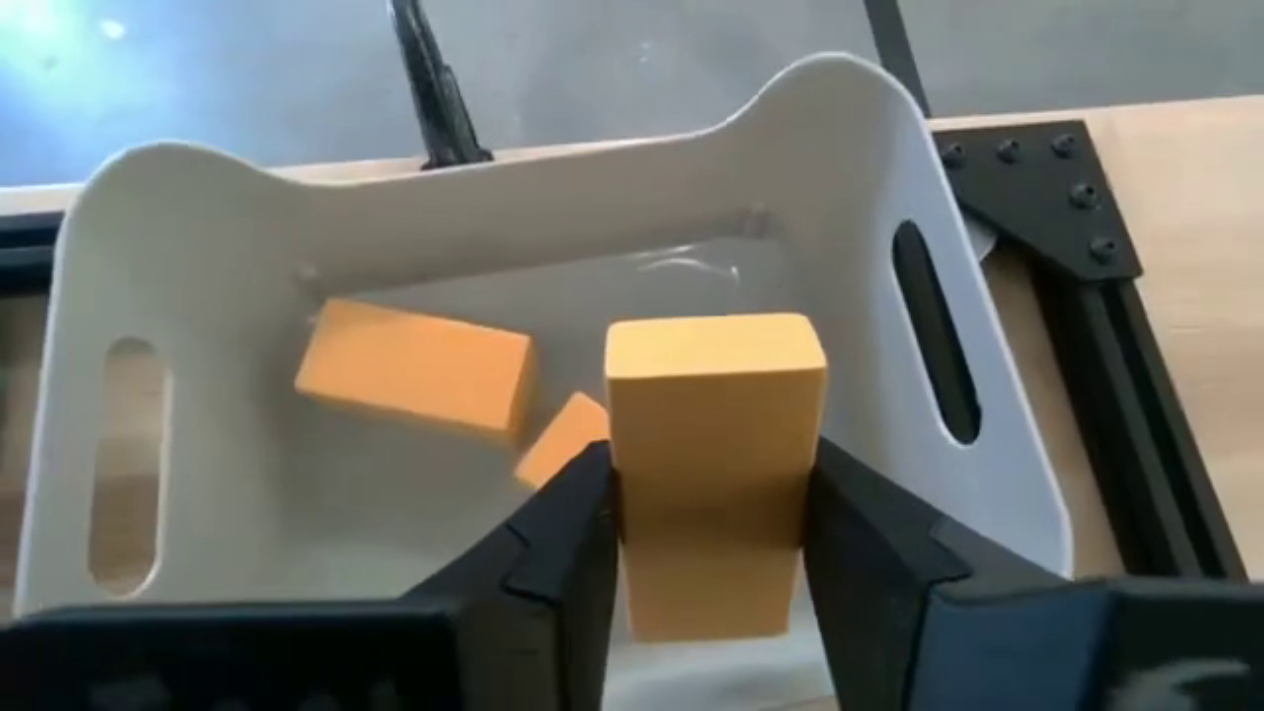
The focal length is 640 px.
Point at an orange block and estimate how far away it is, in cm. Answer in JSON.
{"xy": [715, 427], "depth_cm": 8.5}
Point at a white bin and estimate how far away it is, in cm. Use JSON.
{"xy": [178, 218], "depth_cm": 16.0}
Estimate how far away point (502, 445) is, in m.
0.214
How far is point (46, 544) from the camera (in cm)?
12.1
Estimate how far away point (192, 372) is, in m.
0.169
